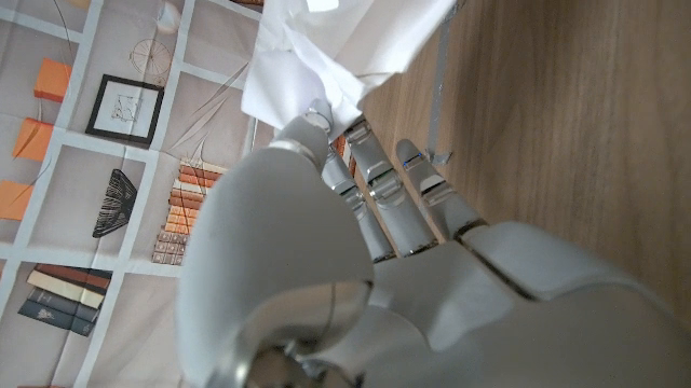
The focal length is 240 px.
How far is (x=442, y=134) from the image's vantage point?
267 mm

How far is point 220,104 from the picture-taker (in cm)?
48.6

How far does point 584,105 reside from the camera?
14.3cm

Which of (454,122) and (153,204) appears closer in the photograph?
(454,122)

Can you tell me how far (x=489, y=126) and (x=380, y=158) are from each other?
0.145 m

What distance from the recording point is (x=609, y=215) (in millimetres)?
126

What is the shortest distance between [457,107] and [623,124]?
0.448 ft

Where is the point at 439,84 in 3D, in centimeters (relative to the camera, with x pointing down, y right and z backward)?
(-12.6, 11.8, -28.4)

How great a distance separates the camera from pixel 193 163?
46.5cm

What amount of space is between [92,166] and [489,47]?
60.8cm

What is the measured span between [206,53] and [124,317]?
18.83 inches

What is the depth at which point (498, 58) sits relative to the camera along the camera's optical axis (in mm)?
209

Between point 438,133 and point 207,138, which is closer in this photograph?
point 438,133

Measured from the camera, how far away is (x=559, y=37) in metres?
0.163

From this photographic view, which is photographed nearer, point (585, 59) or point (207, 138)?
point (585, 59)

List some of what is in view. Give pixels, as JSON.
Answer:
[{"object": "white package", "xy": [323, 54]}]

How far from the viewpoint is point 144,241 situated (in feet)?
1.426

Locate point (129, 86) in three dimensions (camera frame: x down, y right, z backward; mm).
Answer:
(-192, -389, -443)
